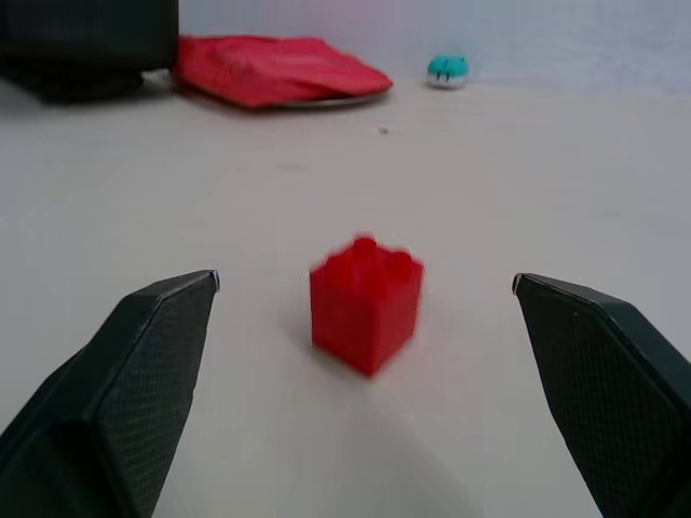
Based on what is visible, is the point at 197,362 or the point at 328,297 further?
the point at 328,297

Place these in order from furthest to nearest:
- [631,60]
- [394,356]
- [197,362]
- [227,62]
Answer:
[631,60], [227,62], [394,356], [197,362]

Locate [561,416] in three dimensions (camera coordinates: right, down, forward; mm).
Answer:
(41, 30, 79)

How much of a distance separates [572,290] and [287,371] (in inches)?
4.52

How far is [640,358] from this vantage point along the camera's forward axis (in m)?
0.062

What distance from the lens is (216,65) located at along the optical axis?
0.503 metres

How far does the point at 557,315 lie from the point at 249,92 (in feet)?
1.540

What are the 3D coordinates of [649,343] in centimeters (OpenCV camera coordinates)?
(4.7, 1.3, 6.4)

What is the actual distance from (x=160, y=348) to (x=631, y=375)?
0.240 ft

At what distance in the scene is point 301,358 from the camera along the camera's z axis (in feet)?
0.568

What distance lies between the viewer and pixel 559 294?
82mm

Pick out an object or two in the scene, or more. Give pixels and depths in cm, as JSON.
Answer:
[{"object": "red cube", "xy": [365, 302], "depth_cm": 15.1}]

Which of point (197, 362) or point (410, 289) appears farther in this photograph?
point (410, 289)

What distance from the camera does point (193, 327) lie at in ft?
0.282

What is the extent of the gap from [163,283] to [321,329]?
9.6 centimetres

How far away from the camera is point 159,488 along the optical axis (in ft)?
0.227

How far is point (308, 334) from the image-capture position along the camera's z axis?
0.185 metres

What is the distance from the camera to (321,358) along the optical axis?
0.173 meters
